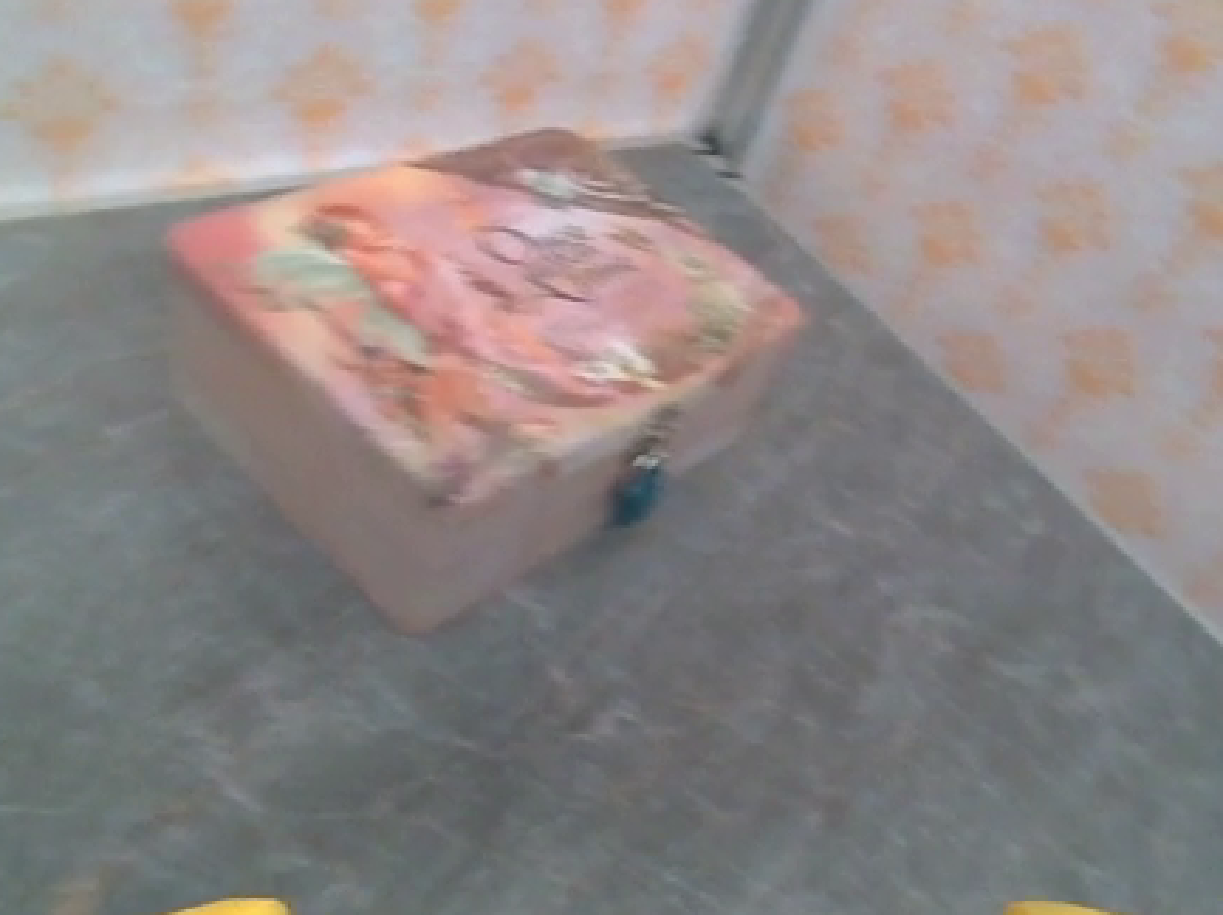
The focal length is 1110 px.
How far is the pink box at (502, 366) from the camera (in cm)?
49.6
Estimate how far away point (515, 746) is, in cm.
43.6
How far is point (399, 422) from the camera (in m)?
0.409
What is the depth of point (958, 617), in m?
0.567
